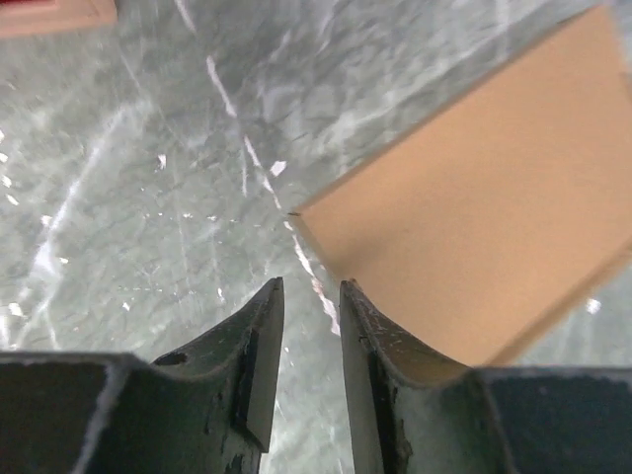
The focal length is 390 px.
Q: How far is the spot at pixel (363,71) from me, looking through this camera (centimetres)? A rough figure will do.
A: Approximately 21 cm.
Q: How far is the spot at pixel (206,348) from me, looking through this camera (centimetres)? A rough figure will do.
A: Approximately 8 cm.
Q: How far is the spot at pixel (530,115) from me, looking through this camera (centimetres)? A rough figure will do.
A: Approximately 21 cm.
Q: How far is the spot at pixel (508,252) from me, looking through this camera (centimetres)? A rough figure will do.
A: Approximately 22 cm.
Q: How far is the spot at pixel (539,113) from me, looking through this camera (centimetres)? A rough figure will do.
A: Approximately 21 cm.
Q: How far is the spot at pixel (451,58) from me, looking through this camera (centimetres)? A rough figure will do.
A: Approximately 22 cm.
Q: Determine whether the spot at pixel (488,167) is positioned at a distance of less than 9 cm from the camera. Return a boolean.
A: False
Q: Let me check the distance from the spot at pixel (539,113) to the spot at pixel (363,71). Report lengths in centimetres. A rough figure will do.
A: Approximately 10 cm.
